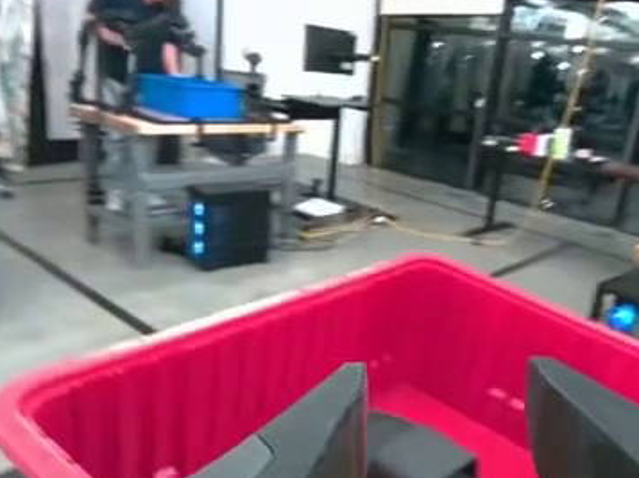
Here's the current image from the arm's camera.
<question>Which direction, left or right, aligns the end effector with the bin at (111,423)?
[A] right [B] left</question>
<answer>B</answer>
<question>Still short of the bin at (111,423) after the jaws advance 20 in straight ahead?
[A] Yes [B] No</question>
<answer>B</answer>
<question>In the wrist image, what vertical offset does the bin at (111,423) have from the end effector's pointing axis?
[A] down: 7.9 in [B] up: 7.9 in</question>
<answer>A</answer>
